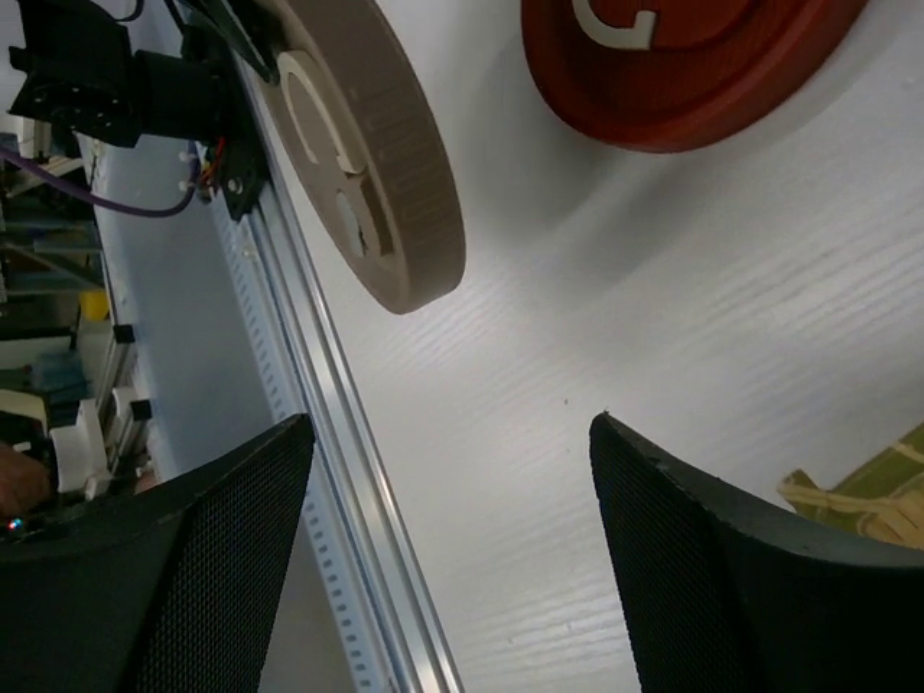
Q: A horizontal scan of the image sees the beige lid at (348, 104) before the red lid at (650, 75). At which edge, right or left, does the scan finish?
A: right
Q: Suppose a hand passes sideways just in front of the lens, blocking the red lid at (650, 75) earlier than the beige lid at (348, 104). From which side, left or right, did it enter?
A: right
